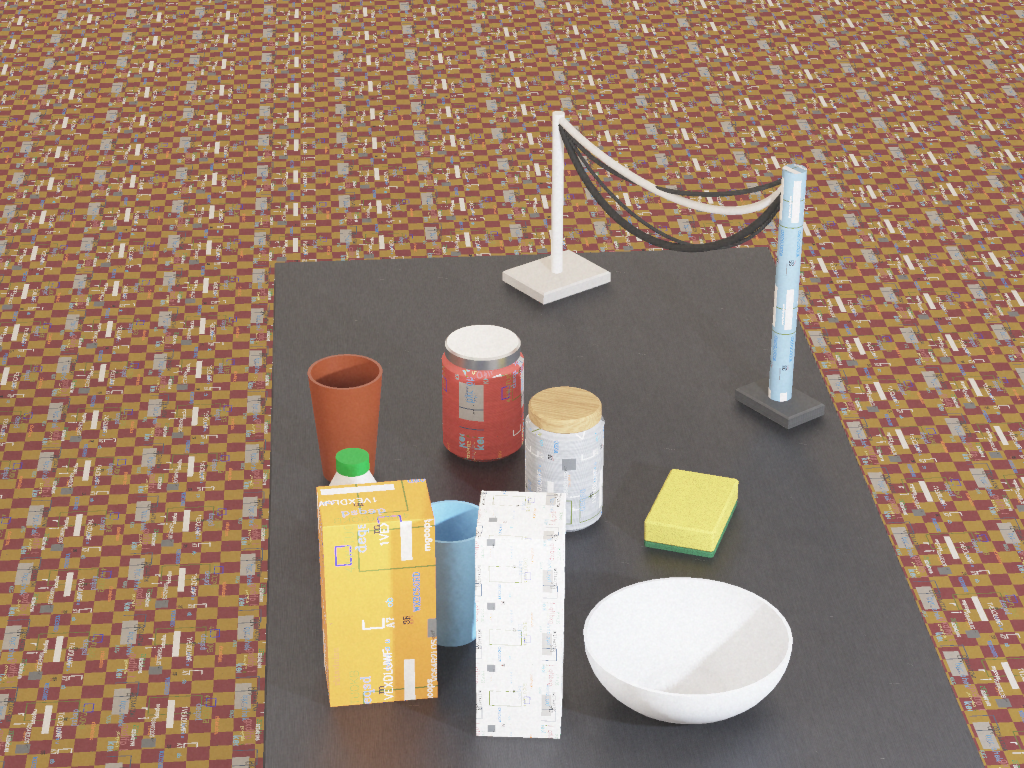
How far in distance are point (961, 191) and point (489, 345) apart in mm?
2501

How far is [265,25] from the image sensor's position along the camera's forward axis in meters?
5.441

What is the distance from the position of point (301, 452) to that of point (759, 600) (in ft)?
1.832

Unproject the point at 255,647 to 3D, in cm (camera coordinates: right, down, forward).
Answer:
(-35.6, 36.6, 322.0)

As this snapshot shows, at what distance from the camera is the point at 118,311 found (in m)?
4.129

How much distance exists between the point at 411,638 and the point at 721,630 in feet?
0.921

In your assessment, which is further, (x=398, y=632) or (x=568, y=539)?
(x=568, y=539)

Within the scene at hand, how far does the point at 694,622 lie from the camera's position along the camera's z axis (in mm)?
2042

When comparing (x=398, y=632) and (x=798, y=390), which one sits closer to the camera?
(x=398, y=632)

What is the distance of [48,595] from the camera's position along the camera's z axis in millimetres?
3332

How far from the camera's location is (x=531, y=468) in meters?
2.197

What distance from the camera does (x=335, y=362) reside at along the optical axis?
2292 mm

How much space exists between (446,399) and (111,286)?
202.2 centimetres

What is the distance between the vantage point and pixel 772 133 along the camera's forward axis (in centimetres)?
486.5

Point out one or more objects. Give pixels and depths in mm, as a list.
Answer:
- jar (566,451): 2168 mm
- box (520,613): 1875 mm

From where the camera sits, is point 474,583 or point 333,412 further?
point 333,412

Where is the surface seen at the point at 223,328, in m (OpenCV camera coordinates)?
(-0.506, -0.097, 4.072)

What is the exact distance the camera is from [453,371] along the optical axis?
2293 mm
